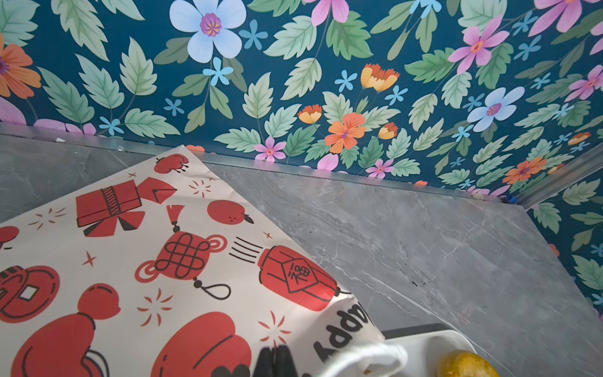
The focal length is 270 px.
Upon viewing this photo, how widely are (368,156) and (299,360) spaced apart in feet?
1.632

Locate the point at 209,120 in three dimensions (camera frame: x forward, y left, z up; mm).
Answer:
(422, 149, 100)

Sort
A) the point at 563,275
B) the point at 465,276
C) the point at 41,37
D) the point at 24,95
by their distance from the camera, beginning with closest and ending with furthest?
the point at 41,37 < the point at 24,95 < the point at 465,276 < the point at 563,275

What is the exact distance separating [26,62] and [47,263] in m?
0.310

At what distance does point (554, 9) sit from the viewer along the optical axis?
41.0 cm

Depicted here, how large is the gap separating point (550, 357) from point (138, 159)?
2.425ft

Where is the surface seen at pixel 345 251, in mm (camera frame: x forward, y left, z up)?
(434, -68, -97)

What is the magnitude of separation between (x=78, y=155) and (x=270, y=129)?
11.14 inches

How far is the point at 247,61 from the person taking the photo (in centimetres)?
37.2

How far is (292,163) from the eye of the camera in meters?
0.527

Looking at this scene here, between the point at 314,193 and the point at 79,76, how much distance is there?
37.5cm

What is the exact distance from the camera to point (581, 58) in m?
0.481

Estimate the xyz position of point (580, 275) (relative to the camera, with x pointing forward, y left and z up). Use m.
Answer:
(0.676, -0.647, -0.192)

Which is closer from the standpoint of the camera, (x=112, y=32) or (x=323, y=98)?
(x=112, y=32)

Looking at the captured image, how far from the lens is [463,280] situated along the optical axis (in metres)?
0.501

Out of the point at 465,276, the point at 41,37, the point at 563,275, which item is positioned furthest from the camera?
the point at 563,275

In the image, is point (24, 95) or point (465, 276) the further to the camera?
point (465, 276)

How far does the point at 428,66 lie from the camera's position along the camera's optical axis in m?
0.437

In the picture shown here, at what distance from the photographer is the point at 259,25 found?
0.344 metres

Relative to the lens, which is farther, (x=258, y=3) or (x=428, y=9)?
(x=428, y=9)

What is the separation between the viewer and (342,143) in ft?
1.700

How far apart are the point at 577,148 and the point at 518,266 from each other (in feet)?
0.950

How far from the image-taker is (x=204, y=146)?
0.455m
